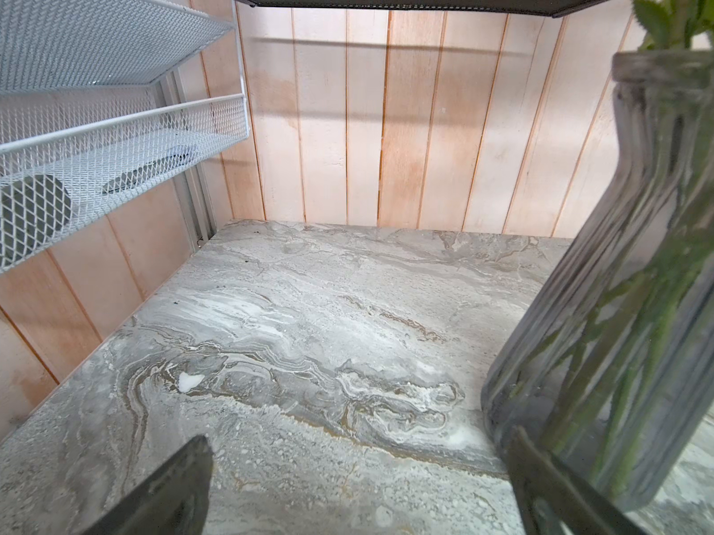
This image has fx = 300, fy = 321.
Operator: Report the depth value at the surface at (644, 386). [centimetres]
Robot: ~12.8cm
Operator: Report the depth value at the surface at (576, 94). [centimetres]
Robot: ~38.0cm
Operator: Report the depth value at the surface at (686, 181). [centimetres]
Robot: ~10.2cm
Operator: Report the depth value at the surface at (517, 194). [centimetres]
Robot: ~43.8cm
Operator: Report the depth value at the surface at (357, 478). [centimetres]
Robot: ~19.0cm
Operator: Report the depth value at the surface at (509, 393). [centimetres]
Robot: ~17.9cm
